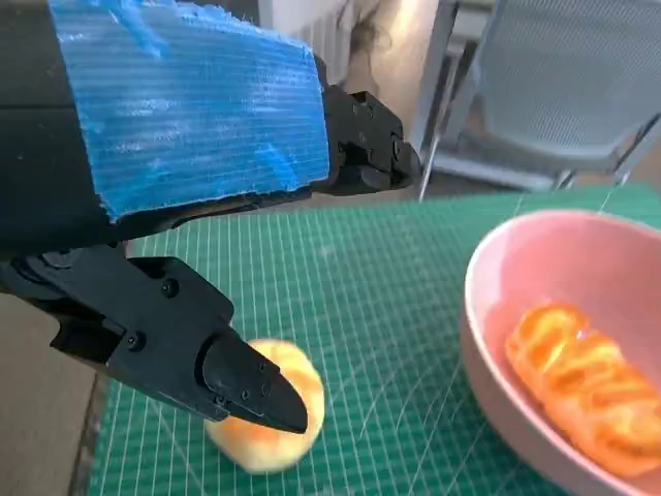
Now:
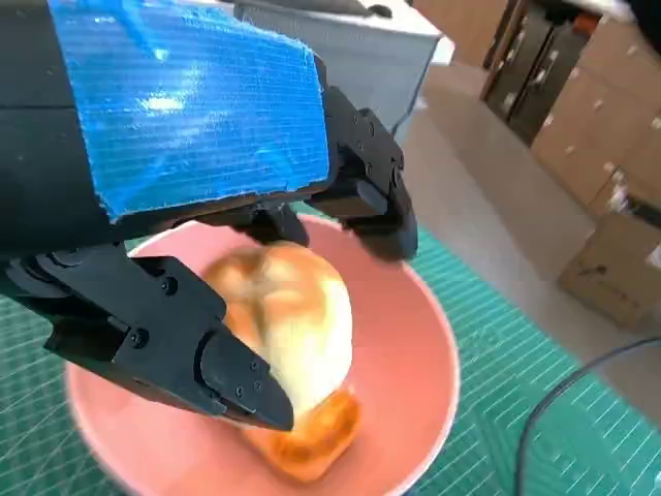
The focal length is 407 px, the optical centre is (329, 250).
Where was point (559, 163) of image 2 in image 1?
out of view
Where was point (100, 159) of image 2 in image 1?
on the gripper
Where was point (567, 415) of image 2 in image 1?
out of view
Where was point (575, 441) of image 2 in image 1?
out of view
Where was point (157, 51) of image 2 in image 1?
on the gripper
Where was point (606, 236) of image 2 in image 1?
out of view
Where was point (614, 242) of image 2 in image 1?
out of view
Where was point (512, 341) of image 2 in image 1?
out of view
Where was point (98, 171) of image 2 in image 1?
on the gripper
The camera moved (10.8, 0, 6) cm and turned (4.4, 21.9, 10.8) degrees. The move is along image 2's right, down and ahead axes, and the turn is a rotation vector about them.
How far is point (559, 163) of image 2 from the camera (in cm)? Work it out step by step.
In image 1: out of view, so can't triangulate
Depth by eye ≈ 226.3 cm
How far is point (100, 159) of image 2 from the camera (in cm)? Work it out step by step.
In image 1: it moves with the camera, so can't triangulate
Depth by eye ≈ 5.5 cm
